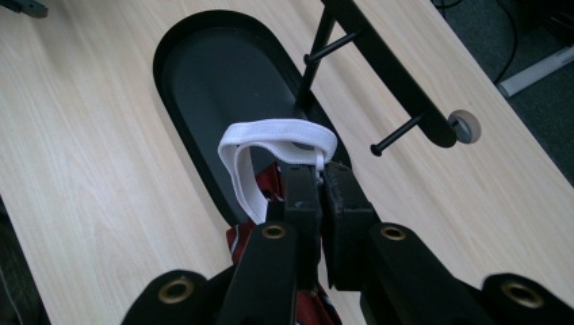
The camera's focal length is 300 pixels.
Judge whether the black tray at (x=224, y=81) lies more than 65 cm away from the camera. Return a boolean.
False
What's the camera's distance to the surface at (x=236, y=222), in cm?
About 32.3 cm
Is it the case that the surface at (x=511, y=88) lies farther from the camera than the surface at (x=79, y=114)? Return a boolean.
True
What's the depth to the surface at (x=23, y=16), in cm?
About 35.7 cm
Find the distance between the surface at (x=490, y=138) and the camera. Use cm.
About 39.3 cm
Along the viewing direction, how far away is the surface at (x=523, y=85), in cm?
About 122.8 cm
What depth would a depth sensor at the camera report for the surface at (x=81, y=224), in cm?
About 30.6 cm
